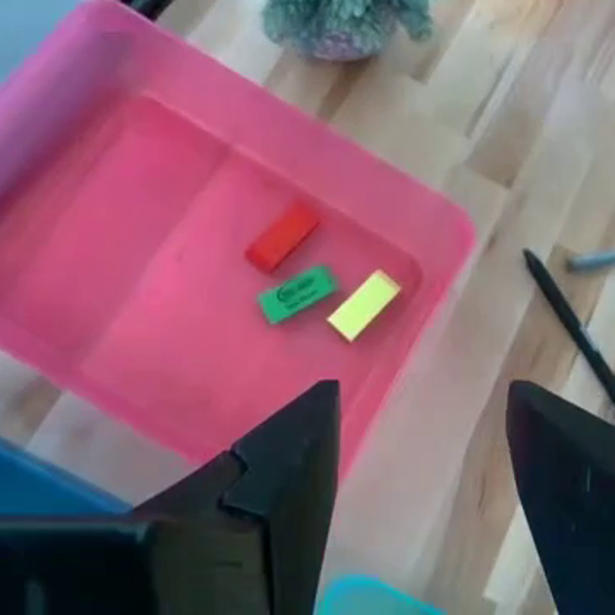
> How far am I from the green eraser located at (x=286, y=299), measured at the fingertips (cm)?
Around 24.1 cm, I'd say.
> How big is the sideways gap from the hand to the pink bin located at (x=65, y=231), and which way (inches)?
From here, 8.0 in left.
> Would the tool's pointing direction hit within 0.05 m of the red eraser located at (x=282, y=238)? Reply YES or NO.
NO
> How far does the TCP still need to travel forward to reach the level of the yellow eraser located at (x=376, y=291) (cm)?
Roughly 23.8 cm ahead of the tips.
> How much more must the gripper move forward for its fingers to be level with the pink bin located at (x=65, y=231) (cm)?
The pink bin located at (x=65, y=231) is 23.3 cm ahead.
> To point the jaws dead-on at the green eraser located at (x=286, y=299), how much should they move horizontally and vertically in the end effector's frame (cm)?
Aligning the claw with the green eraser located at (x=286, y=299) in the end effector's frame takes 7.0 cm left and 5.3 cm down.
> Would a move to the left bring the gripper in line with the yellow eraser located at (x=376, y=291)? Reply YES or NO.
YES
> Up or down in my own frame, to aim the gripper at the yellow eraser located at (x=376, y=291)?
In gripper coordinates, pointing straight at the yellow eraser located at (x=376, y=291) requires the gripper to move down.
